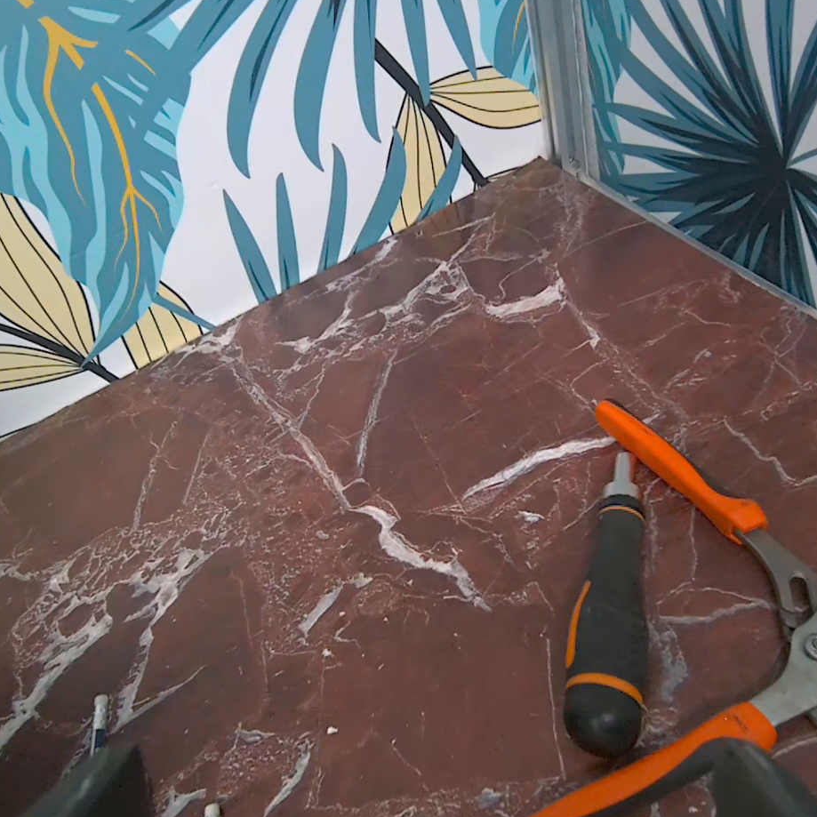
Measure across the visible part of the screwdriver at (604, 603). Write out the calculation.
Real size: about 3.0 cm
Edges: (576, 602), (642, 605)
Size in pixels = sqrt((642 - 576)^2 + (605 - 602)^2) = 66 px
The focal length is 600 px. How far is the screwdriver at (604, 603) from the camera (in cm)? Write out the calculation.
Depth = focal length * real size / size in pixels = 600 * 3.0 / 66 = 27.3 cm
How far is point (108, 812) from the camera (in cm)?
8.6
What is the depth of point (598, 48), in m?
0.559
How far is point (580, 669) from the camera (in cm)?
25.9
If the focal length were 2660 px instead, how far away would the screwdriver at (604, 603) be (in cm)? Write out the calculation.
Depth = focal length * real size / size in pixels = 2660 * 3.0 / 66 = 120.9 cm
